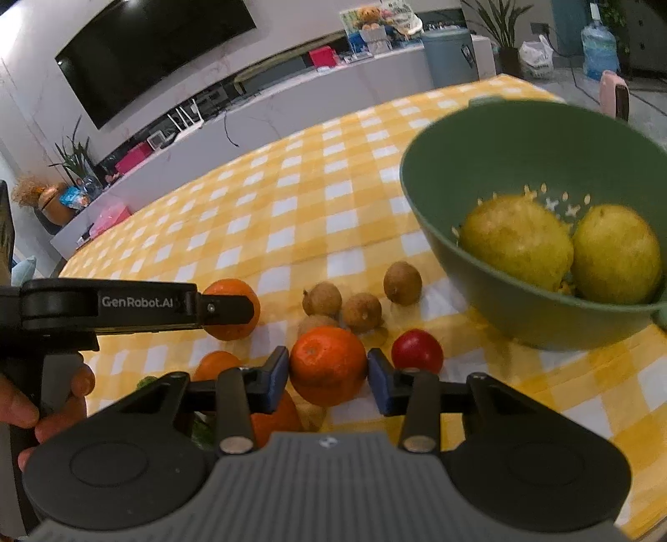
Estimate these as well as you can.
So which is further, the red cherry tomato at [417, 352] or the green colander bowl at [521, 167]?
the green colander bowl
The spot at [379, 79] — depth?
1341 mm
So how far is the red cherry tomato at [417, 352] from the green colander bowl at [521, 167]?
180 mm
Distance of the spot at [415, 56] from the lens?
1239 mm
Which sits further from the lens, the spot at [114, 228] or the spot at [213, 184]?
the spot at [114, 228]
